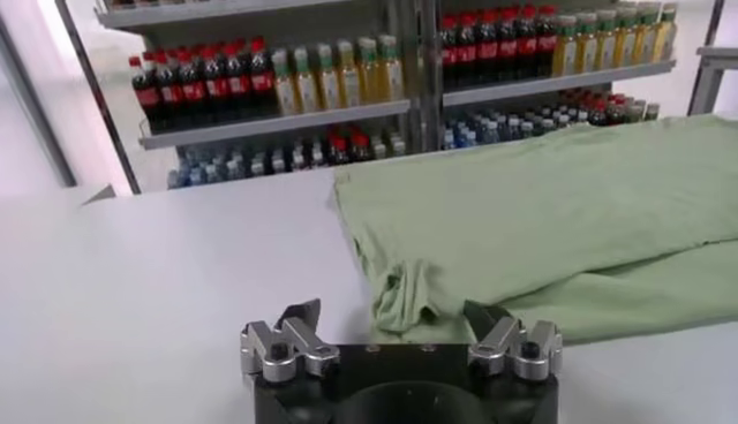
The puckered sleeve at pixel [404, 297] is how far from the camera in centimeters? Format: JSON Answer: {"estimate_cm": 26.9}
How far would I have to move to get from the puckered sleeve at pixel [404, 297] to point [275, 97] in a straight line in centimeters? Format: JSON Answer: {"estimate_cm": 114.8}
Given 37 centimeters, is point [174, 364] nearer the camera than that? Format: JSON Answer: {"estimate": true}
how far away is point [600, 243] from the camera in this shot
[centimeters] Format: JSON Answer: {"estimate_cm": 30.3}
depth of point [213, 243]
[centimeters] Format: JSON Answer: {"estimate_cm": 36.7}
